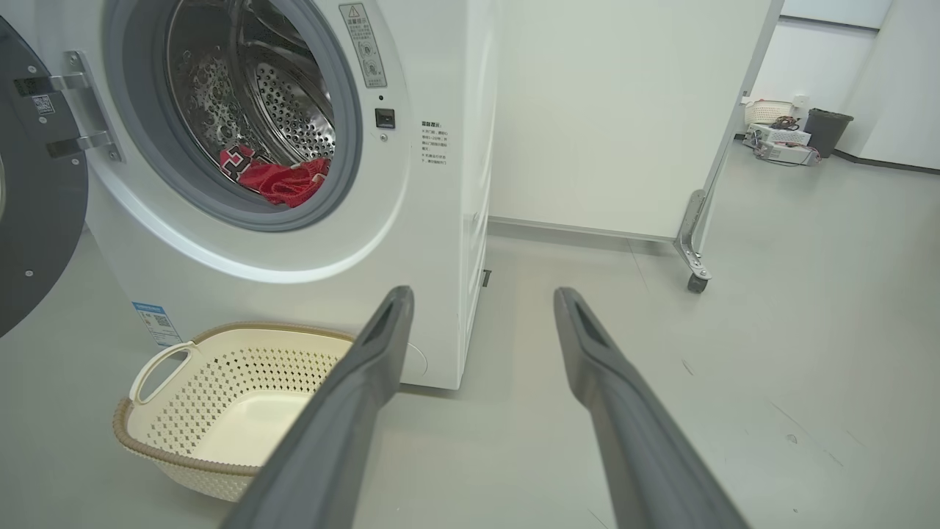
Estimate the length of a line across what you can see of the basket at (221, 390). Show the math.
True size ≈ 23.0 cm
Endpoints: (162, 470), (271, 324)
Size in pixels = √((271 - 162)² + (470 - 324)²) = 182 px
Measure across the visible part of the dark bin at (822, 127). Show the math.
True size ≈ 26.4 cm
Endpoints: (807, 118), (839, 138)
Size in pixels = √((839 - 807)² + (138 - 118)²) = 38 px
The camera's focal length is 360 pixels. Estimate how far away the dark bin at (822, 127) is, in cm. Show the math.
Distance = focal length × true size / size in pixels = 360 × 26.4 / 38 = 250.1 cm
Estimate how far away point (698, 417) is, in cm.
62.1
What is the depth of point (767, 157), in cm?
237.5
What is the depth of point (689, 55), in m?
0.806
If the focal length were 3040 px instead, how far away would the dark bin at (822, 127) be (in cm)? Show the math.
Distance = focal length × true size / size in pixels = 3040 × 26.4 / 38 = 2112.0 cm
